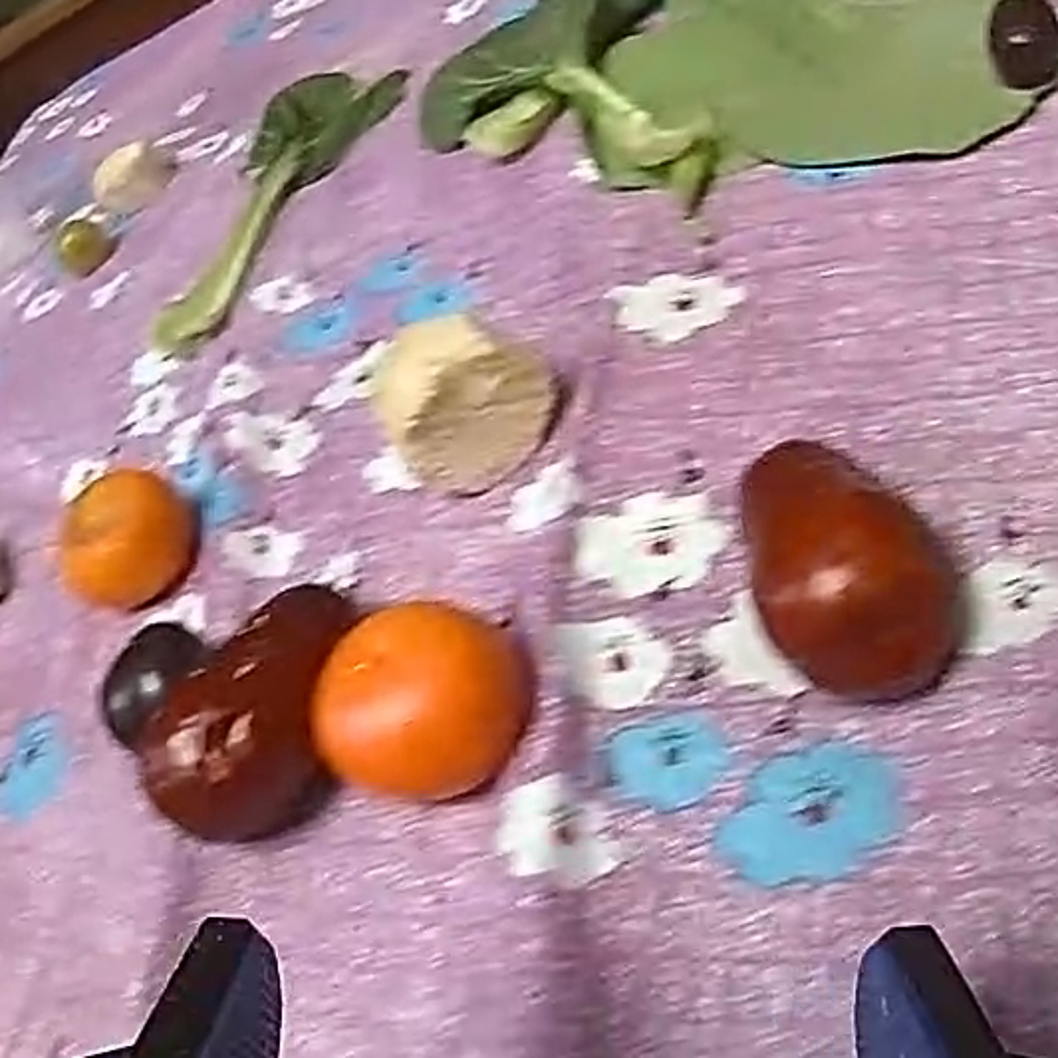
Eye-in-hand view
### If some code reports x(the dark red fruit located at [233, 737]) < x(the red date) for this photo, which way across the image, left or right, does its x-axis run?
Right

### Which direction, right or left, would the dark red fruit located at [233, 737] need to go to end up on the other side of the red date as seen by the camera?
Right

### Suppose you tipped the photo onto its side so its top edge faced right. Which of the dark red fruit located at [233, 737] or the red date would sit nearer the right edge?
The red date

